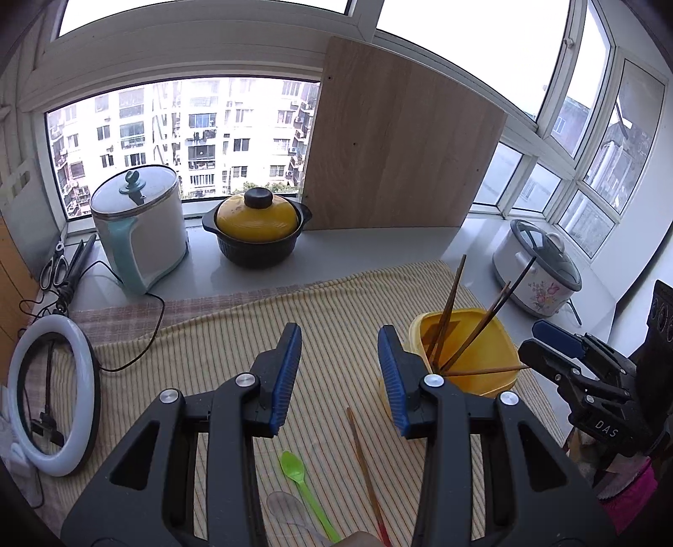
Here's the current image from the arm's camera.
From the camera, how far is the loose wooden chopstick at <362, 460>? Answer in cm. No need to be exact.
26 cm.
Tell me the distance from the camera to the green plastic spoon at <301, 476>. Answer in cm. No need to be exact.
23 cm.
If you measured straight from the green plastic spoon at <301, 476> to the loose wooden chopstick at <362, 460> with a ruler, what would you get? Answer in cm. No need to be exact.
8 cm.
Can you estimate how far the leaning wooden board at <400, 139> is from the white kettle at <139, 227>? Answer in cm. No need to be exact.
51 cm.
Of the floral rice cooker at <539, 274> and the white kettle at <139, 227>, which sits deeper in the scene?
The floral rice cooker.
